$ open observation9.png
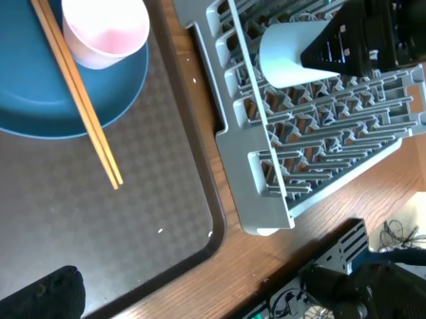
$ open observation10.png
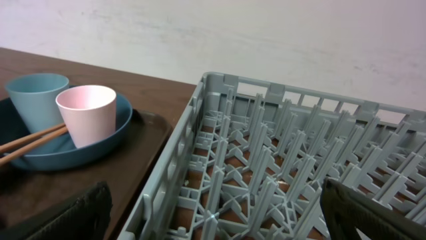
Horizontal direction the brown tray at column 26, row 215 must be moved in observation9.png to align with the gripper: right.
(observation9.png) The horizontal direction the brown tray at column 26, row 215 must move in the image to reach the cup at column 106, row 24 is right.
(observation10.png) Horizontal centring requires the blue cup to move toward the right.
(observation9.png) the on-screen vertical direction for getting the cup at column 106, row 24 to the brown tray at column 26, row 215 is down
